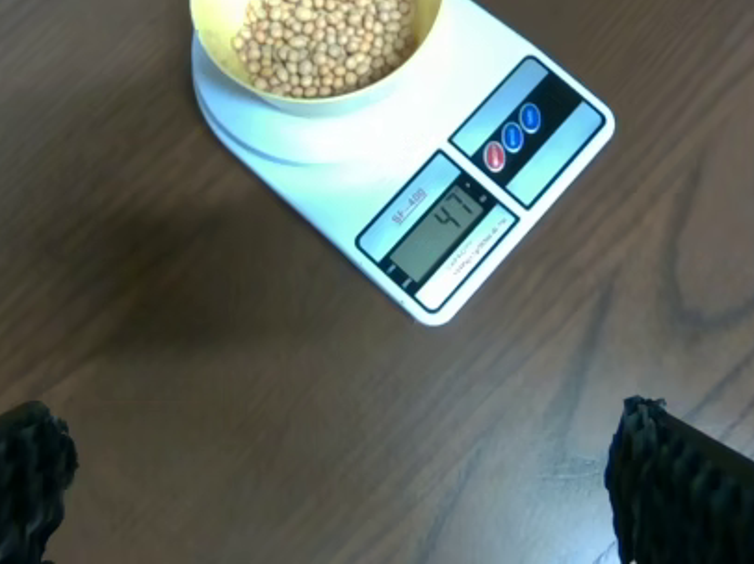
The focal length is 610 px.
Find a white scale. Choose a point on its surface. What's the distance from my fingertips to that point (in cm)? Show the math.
Where the fingertips would meet: at (338, 443), depth ≈ 9.5 cm
White scale: at (424, 177), depth ≈ 31.3 cm
Forward = object depth - fingertip depth = 31.3 - 9.5 = 21.8 cm
Right of the fingertips ≈ 4.2 cm
Down from the fingertips ≈ -6.1 cm
Total distance = √(forward² + right² + down²) = √(21.8² + 4.2² + (-6.1)²) = 23.0 cm
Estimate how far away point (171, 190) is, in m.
0.35
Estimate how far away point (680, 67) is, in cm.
33.8
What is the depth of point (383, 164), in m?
0.32
